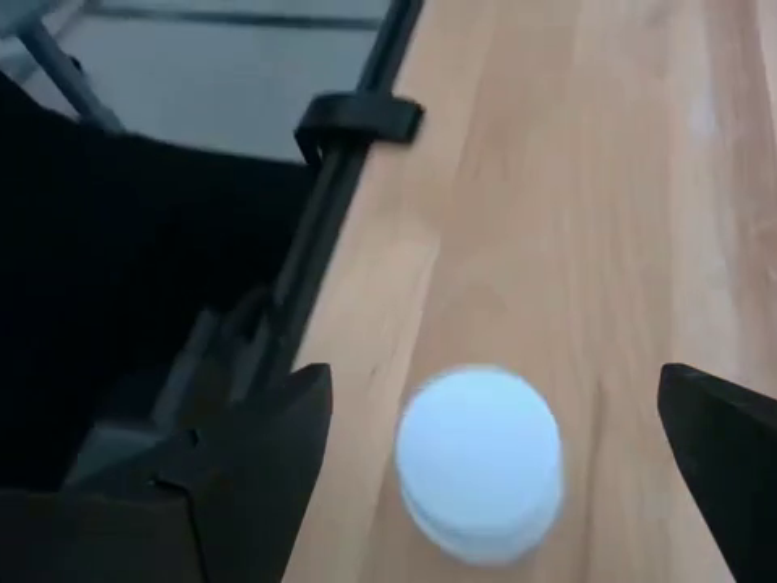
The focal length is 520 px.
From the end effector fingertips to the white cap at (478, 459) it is 1.5cm.
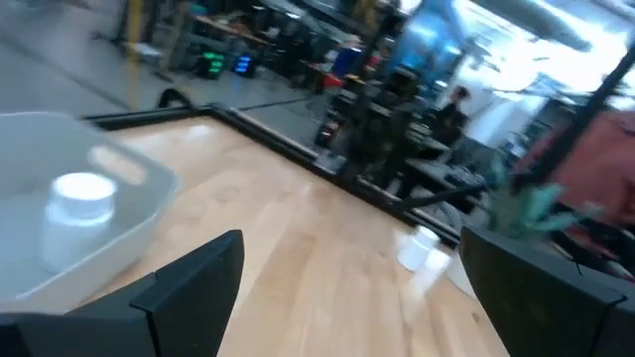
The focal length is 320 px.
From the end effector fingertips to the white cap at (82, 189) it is 22.2cm.
